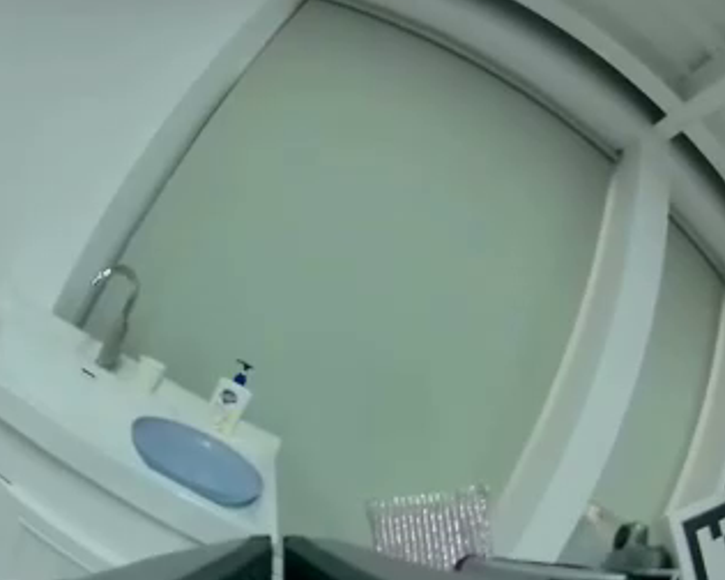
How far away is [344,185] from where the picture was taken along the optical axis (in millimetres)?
1212

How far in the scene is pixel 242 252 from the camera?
42.46 inches

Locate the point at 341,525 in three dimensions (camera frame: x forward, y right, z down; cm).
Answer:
(94.5, -3.8, 74.3)

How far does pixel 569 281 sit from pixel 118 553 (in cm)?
158.8

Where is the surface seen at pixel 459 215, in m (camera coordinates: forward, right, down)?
(1.285, 0.346, -0.270)

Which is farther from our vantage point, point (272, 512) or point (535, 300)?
point (535, 300)

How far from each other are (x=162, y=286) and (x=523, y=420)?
1.319m

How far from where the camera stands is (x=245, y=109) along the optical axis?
1.215m

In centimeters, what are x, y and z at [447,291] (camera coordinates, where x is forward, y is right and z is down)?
(120.5, 28.7, 0.0)

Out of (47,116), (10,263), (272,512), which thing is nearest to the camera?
(272,512)

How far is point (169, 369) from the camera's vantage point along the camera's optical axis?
3.064 feet

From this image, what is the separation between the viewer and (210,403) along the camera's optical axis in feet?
2.440

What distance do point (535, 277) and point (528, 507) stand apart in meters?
0.807

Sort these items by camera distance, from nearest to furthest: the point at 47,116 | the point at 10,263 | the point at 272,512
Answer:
the point at 272,512 < the point at 10,263 < the point at 47,116

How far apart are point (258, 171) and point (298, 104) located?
0.326 meters

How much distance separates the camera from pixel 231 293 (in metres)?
1.038

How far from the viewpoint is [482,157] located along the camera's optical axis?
1374 mm

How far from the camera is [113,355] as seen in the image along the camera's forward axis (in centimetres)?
68.2

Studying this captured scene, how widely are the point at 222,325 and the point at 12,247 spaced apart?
2.420 ft

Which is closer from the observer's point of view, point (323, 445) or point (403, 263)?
point (323, 445)

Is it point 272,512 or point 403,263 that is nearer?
point 272,512

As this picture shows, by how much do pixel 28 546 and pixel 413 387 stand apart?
3.464 feet

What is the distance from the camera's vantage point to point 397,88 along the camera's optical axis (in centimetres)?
137.2
